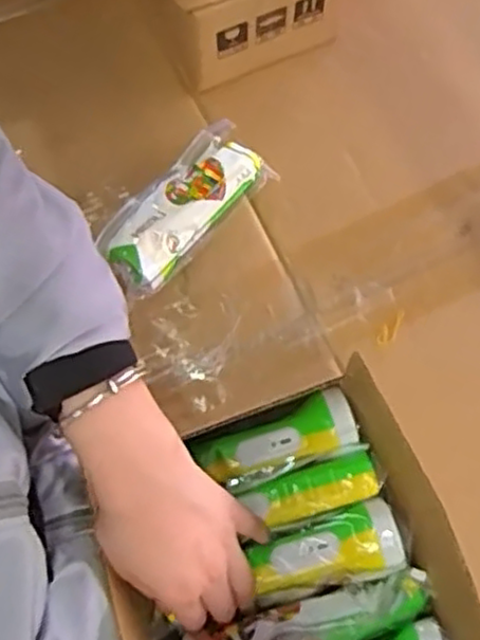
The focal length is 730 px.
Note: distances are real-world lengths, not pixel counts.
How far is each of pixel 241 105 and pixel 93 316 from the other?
43.6cm

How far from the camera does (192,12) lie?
2.192 ft

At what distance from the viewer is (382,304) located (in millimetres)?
670

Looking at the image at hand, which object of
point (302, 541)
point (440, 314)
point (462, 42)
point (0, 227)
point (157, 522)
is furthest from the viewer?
point (462, 42)

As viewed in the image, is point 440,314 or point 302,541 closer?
point 302,541

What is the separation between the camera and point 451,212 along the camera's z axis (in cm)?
70.9

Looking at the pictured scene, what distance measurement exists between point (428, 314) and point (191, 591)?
0.348m

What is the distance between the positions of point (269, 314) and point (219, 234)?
0.302ft

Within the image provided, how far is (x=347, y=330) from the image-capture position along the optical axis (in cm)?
66.5

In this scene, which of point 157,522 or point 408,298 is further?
point 408,298

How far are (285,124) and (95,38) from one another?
0.242m

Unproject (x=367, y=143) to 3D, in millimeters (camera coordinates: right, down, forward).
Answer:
(132, -183, 747)

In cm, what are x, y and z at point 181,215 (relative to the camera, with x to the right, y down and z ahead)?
(-5.4, -9.6, 66.8)

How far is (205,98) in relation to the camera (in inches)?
30.05

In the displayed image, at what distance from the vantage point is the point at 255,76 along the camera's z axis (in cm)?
75.9

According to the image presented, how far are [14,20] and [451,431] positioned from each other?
644 mm

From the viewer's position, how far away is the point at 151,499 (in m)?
0.401

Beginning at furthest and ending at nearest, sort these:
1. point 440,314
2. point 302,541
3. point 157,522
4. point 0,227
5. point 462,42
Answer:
1. point 462,42
2. point 440,314
3. point 302,541
4. point 157,522
5. point 0,227

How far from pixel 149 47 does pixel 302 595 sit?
1.905 feet

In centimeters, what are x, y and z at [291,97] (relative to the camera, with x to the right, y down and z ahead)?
(5.5, -23.6, 76.5)

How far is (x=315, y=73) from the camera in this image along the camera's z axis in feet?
2.548

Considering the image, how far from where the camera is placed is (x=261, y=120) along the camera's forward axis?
755mm

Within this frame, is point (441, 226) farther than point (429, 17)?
No
